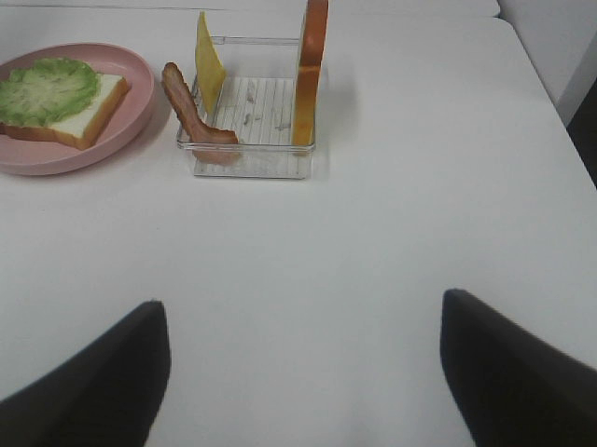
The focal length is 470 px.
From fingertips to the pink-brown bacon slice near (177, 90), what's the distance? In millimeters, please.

367 mm

